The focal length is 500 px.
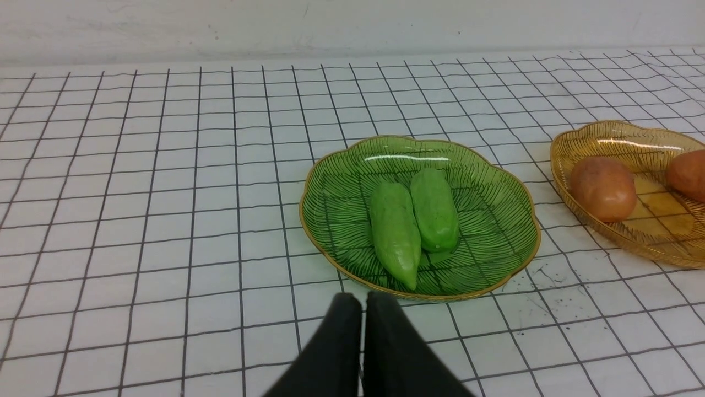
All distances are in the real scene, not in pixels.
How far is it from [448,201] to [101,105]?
494 mm

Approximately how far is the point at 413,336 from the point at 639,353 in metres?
0.441

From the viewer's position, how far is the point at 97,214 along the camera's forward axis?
0.532m

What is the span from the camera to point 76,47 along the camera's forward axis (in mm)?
749

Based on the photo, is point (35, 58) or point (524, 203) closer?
point (524, 203)

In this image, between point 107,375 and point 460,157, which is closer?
point 107,375

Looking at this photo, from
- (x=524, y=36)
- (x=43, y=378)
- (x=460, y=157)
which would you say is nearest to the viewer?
(x=43, y=378)

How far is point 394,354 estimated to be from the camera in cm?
8.6

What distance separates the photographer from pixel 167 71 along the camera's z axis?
0.761 m

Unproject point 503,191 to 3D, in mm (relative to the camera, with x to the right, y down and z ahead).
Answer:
(168, -15, 563)

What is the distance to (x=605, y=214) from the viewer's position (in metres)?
0.537

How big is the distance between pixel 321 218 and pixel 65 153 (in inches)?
12.96

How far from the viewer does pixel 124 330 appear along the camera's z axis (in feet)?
1.414

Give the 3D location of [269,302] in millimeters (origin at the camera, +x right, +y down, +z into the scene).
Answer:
(-79, 91, 461)

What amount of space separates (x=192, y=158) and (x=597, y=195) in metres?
0.467

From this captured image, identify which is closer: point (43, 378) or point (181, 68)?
point (43, 378)

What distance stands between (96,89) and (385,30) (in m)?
0.454

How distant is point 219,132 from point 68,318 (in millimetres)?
302

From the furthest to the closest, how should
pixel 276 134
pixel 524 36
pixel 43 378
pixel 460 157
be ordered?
pixel 524 36 → pixel 276 134 → pixel 460 157 → pixel 43 378

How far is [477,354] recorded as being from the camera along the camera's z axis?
0.434 meters

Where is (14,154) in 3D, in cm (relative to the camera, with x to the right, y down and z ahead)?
(-40.7, -6.0, 59.6)

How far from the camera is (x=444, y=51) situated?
879 mm

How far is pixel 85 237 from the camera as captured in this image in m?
0.507
